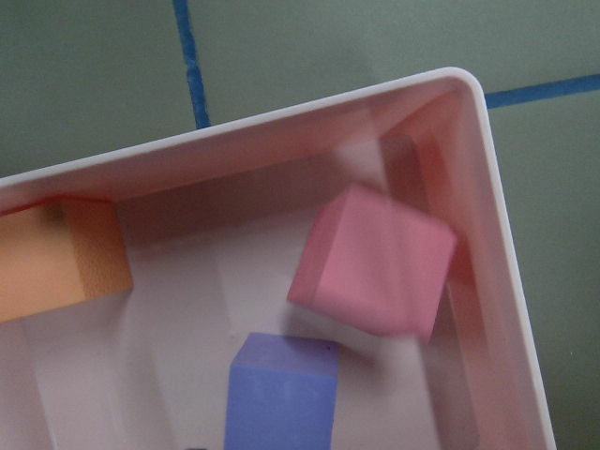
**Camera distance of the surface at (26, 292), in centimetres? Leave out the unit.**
25.1

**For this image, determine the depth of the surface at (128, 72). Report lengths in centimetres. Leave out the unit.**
30.6

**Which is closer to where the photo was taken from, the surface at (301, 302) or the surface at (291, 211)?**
surface at (301, 302)

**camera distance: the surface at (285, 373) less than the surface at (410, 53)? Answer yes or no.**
Yes.

